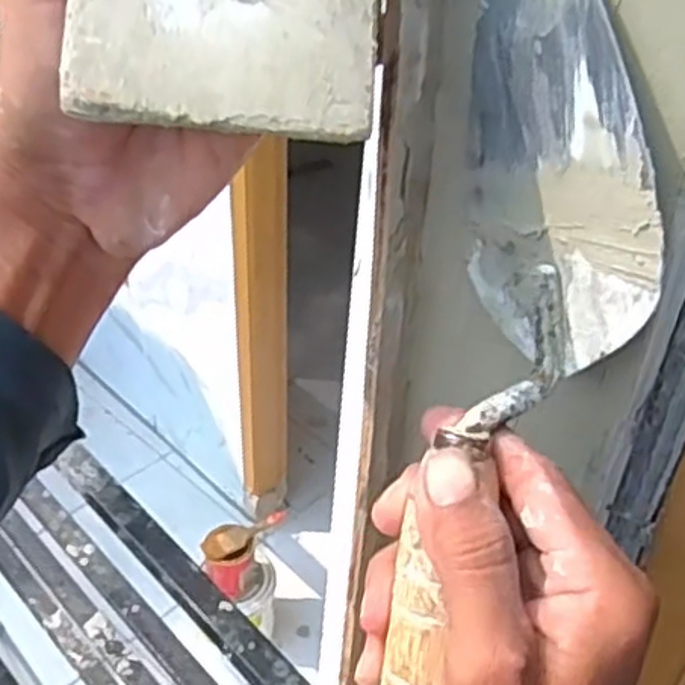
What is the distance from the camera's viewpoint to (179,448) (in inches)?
95.00

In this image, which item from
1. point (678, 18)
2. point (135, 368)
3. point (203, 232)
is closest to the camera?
point (678, 18)

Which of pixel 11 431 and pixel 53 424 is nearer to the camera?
pixel 11 431

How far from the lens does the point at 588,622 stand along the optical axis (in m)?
0.255

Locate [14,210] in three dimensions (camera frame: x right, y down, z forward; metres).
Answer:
(-0.101, -0.041, 0.276)

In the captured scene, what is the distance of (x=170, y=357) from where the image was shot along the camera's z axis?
2.251 meters

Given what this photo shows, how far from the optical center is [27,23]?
0.836ft

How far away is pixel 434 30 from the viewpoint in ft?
0.991

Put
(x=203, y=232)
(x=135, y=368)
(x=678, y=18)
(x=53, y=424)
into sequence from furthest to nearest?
(x=135, y=368)
(x=203, y=232)
(x=53, y=424)
(x=678, y=18)

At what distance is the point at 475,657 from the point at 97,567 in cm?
120.5

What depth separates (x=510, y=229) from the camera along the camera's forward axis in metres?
0.314

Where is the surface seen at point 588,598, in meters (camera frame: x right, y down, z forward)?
(0.074, 0.077, 0.258)

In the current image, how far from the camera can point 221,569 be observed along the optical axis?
5.943 feet

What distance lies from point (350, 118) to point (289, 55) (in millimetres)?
25

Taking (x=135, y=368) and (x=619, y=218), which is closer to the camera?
(x=619, y=218)

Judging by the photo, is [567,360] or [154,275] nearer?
[567,360]

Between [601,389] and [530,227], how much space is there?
0.236ft

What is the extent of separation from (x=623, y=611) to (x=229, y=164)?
19.0 cm

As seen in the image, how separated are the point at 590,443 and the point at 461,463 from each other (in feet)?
0.305

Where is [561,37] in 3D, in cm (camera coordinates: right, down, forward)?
(6.9, -9.6, 27.0)

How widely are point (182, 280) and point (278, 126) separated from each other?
5.902 ft

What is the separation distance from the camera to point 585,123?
0.271 meters

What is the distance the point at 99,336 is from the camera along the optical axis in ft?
7.833
